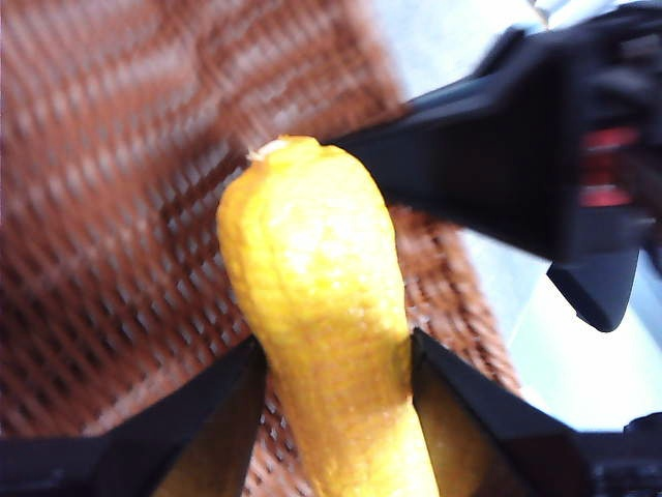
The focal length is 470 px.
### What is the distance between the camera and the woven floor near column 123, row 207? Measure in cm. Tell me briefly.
About 22.3cm from the camera.

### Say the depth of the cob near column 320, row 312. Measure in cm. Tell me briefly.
14.6cm.

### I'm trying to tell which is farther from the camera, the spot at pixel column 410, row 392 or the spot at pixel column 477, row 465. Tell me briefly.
I think the spot at pixel column 410, row 392.

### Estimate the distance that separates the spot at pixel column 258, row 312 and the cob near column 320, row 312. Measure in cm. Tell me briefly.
Around 2.0cm, point to point.

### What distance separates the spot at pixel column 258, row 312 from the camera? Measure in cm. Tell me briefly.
It's about 14.8cm away.

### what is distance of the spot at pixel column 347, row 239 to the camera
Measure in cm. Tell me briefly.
Its depth is about 14.2cm.

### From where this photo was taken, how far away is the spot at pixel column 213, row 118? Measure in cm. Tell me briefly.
Looks like 23.8cm.

